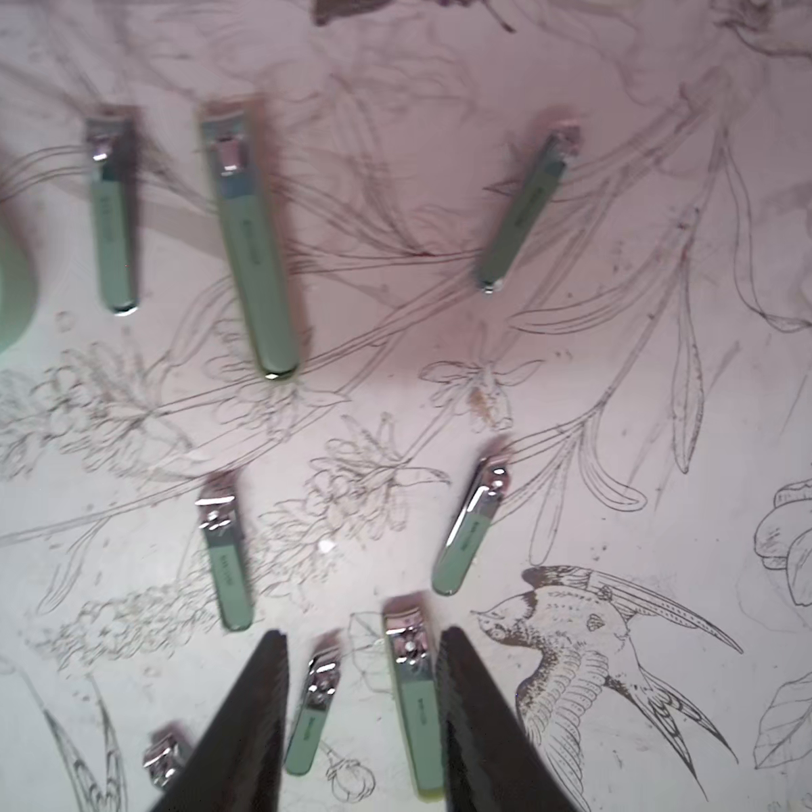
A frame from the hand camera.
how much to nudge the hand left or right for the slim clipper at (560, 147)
2.6in right, roughly.

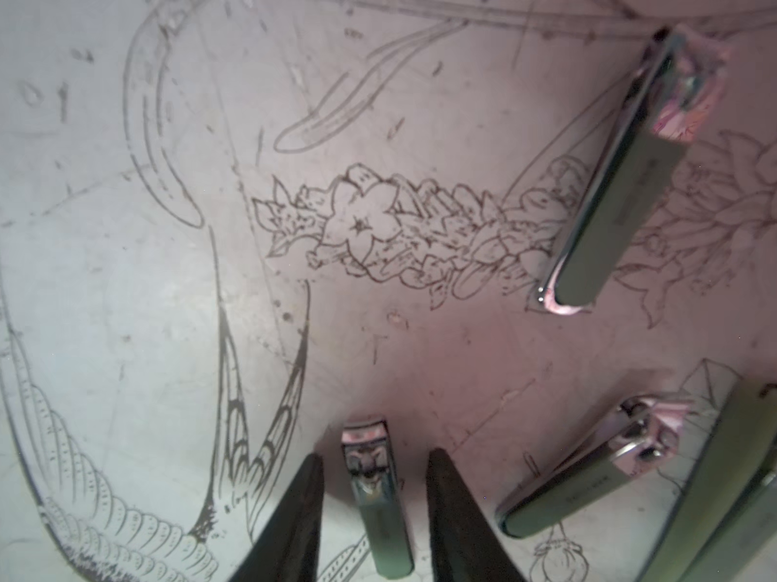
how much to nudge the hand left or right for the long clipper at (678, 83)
2.2in right, roughly.

